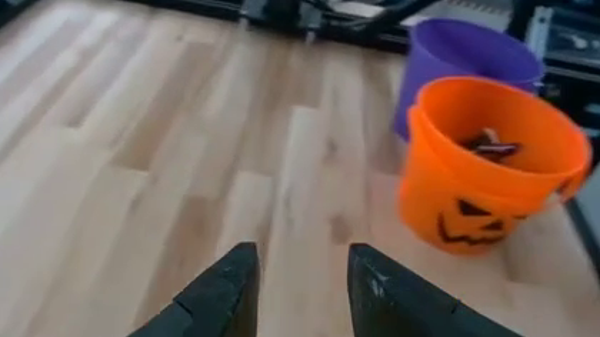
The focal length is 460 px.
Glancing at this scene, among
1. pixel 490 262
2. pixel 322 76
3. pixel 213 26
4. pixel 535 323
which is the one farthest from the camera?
pixel 213 26

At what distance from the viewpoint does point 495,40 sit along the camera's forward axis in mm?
588

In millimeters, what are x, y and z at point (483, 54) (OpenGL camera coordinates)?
(226, 141, -596)

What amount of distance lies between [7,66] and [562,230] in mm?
667

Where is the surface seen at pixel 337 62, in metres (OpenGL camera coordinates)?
(0.055, 0.160, -0.709)

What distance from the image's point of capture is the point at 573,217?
529 millimetres

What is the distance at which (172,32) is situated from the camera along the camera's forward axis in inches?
27.01

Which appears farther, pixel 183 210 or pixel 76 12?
pixel 76 12

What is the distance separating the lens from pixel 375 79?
2.251ft

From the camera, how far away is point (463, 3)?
11.532ft

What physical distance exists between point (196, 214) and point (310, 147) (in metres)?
0.168

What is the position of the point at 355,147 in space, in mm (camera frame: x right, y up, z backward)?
(63, 24, -551)

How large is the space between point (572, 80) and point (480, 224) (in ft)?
1.618

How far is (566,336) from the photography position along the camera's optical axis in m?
0.403

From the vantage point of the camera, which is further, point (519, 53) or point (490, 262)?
point (519, 53)

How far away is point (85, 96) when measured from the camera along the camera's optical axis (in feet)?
1.732

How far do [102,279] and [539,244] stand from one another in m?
0.421

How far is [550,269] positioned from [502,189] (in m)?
0.144

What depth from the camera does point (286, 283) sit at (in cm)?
38.7

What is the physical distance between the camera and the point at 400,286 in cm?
8.2

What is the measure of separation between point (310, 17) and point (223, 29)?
0.456 feet

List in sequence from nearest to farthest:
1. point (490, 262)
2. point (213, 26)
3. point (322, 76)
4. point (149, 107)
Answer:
point (490, 262), point (149, 107), point (322, 76), point (213, 26)

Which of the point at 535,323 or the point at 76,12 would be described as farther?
the point at 76,12
